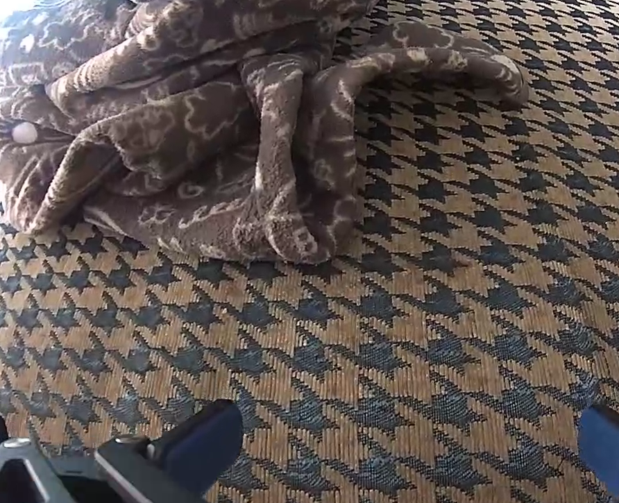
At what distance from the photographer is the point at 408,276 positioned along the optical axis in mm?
191

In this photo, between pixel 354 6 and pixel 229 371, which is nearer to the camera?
pixel 229 371

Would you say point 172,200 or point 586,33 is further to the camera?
point 586,33

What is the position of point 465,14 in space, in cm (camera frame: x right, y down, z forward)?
(10.0, -16.5, 31.8)

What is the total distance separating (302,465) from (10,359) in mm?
149

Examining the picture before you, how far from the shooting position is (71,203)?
0.226 meters

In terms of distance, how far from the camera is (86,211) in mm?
245

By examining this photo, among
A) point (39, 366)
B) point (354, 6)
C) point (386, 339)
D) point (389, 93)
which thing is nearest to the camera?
point (386, 339)

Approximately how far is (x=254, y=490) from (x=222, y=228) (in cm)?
9.5

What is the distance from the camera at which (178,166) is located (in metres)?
0.216

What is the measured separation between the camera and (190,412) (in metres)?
0.172

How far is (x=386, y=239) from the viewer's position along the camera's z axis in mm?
205

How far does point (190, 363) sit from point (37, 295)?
10.2 centimetres

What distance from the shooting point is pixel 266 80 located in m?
0.210

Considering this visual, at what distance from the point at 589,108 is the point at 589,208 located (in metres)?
0.081

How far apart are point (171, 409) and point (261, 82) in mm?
136

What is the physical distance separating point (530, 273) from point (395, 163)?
8.4cm

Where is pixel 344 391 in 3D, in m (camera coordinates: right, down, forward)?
(0.011, 0.046, 0.166)

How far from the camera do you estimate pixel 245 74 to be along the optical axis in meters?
0.228

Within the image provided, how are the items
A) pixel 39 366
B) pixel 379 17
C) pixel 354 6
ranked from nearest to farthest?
pixel 39 366 < pixel 354 6 < pixel 379 17

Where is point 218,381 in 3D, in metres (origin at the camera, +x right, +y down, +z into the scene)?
(-0.033, 0.045, 0.179)

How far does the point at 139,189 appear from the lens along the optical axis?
22.8 centimetres
